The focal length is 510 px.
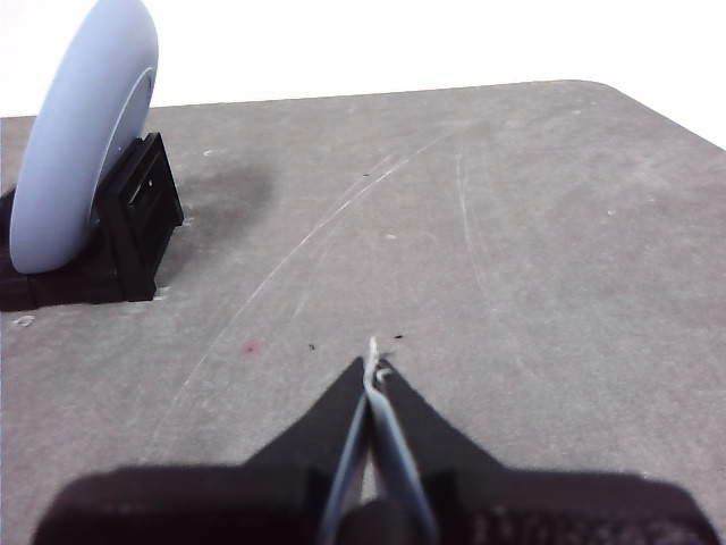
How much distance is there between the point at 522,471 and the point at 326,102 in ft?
2.333

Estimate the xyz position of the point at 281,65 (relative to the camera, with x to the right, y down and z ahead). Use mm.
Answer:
(-123, -282, 703)

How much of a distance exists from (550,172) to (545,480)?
488 mm

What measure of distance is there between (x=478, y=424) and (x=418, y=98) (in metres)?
0.569

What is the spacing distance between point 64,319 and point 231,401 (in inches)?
5.72

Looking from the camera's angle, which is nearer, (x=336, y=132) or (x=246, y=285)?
(x=246, y=285)

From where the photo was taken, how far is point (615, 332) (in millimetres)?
308

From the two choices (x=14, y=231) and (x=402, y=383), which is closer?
(x=402, y=383)

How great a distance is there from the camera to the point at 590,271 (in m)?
0.361

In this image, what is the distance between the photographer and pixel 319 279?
364 millimetres

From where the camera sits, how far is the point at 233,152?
22.41 inches

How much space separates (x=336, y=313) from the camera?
33.1cm

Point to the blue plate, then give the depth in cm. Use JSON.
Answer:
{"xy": [78, 147], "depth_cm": 26.6}

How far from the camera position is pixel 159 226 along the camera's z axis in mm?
392

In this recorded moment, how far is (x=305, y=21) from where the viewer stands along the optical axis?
676 mm

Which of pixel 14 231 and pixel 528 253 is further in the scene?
pixel 528 253

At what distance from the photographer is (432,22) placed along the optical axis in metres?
0.696

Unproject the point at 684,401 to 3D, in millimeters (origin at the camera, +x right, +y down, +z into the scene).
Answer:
(160, 67, 264)
